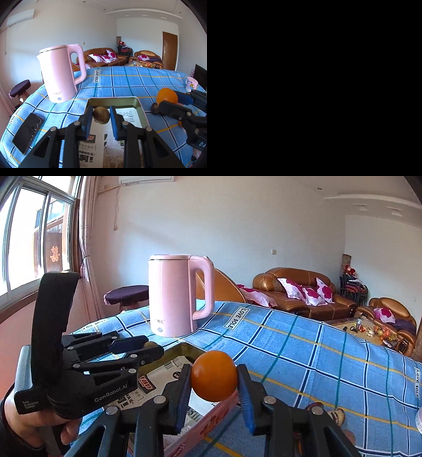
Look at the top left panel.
The open tin box located at [140, 107] and the blue checked tablecloth located at [129, 82] sit about 0.20 metres from each other.
Comparing pixel [92, 133] and the pink kettle located at [60, 73], the more distant object is the pink kettle located at [60, 73].
In the real scene, pixel [111, 69] and the pink kettle located at [60, 73] are separated by 0.27 metres, point to point.
Of the pair the blue checked tablecloth located at [129, 82] and the open tin box located at [140, 107], the one farther out is the blue checked tablecloth.
Between the brown kiwi located at [101, 115] and pixel [145, 34], the one lying at greater depth is pixel [145, 34].
Pixel [111, 69] appears at a camera distance of 0.43 metres.
The camera's distance to pixel [158, 101] is greater than its distance to pixel [123, 127] by 0.03 metres.
